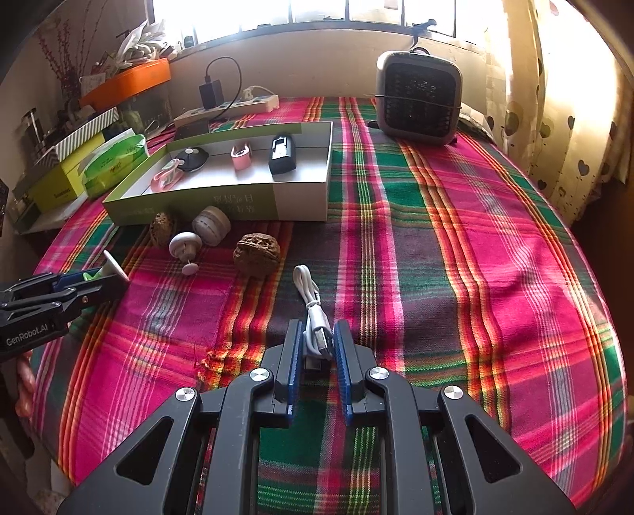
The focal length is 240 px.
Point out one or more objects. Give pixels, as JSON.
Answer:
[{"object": "bundled white USB cable", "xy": [313, 317]}]

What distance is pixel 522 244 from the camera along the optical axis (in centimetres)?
16.4

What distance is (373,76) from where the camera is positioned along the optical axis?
46.7 centimetres

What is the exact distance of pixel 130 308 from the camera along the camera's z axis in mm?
144

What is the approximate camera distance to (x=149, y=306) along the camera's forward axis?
14.5 cm

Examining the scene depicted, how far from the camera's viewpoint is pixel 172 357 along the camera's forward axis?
0.397 ft

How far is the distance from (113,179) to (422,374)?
47.1 cm

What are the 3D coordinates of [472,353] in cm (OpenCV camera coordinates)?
(9.0, 5.0, 11.2)

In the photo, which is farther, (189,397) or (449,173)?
(449,173)

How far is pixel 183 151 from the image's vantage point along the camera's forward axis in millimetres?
260

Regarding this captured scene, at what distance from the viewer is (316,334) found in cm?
11.5

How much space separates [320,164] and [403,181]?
88mm

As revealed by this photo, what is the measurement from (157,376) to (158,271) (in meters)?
0.087

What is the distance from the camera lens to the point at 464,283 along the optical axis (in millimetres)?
142

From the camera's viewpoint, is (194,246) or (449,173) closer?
(194,246)

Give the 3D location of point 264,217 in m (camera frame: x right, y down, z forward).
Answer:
(-0.040, -0.038, 0.187)

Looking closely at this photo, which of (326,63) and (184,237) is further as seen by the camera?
(326,63)

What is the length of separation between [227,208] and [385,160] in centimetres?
18.4
